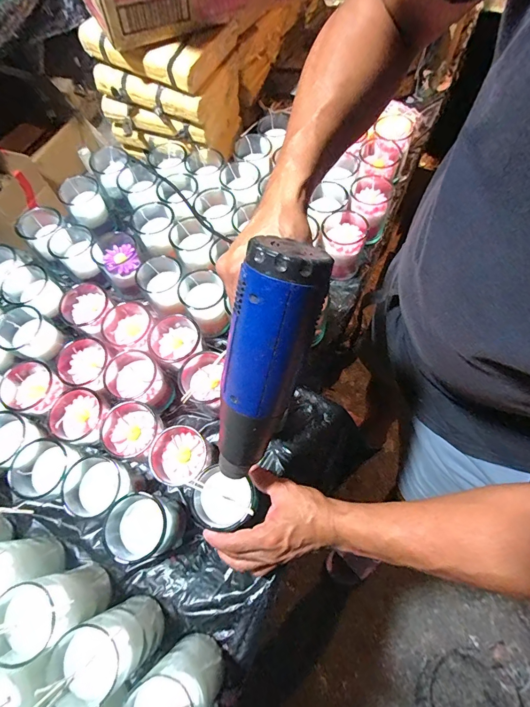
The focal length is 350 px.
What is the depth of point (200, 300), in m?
0.531
